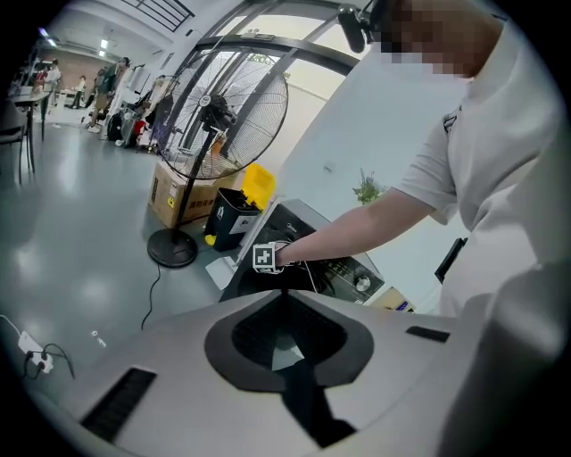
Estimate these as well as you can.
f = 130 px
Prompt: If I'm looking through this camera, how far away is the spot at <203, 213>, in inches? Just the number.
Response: 53.0

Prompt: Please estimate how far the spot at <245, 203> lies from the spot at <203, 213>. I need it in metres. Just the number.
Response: 0.519

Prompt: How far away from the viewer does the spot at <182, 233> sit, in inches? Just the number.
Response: 41.2

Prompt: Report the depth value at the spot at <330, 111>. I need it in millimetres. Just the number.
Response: 983

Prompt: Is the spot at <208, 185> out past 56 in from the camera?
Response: No.

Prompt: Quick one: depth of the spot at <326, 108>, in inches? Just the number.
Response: 38.8

